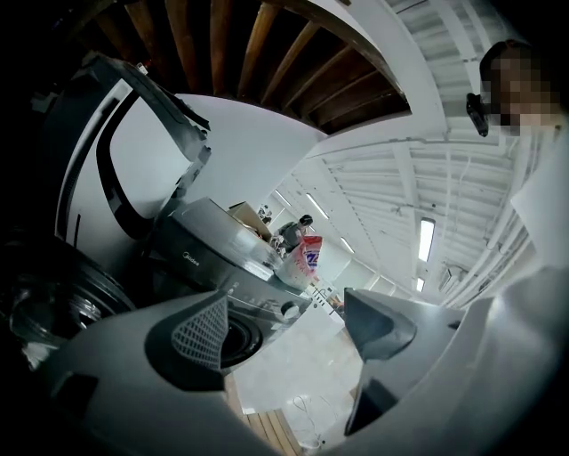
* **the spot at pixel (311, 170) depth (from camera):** 10.4 ft
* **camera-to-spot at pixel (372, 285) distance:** 16.3 ft
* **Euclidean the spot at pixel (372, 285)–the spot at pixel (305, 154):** 19.4 ft
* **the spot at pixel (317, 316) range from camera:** 8.3 ft
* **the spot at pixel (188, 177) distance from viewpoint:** 3.2 ft
